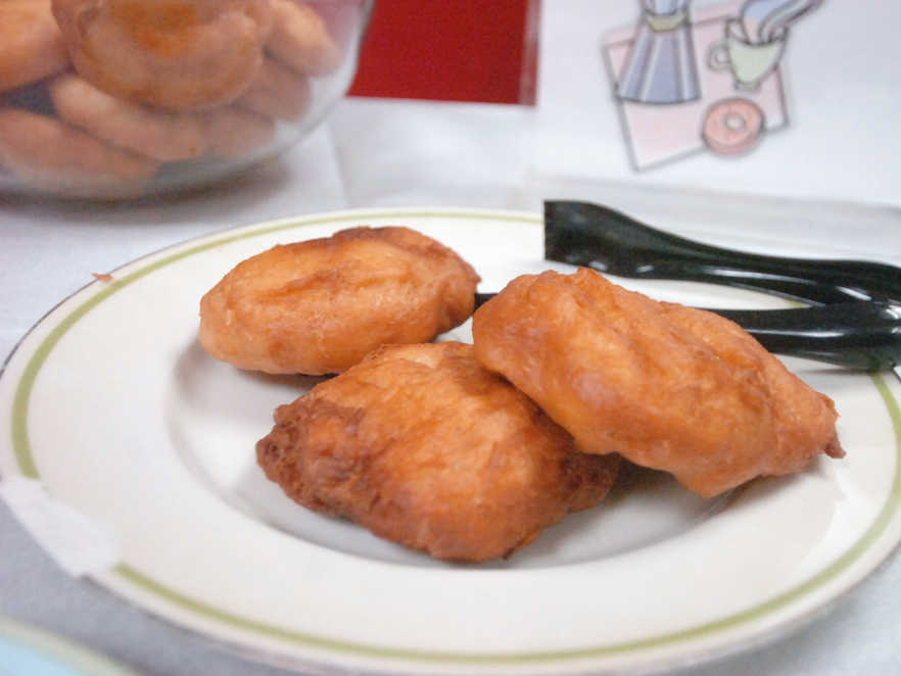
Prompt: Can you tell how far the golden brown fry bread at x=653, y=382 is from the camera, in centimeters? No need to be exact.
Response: About 36cm from the camera.

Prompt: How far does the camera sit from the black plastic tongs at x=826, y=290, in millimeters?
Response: Roughly 453mm from the viewpoint.

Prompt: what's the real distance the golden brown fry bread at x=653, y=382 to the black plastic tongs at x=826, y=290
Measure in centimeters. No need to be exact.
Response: I get 12cm.

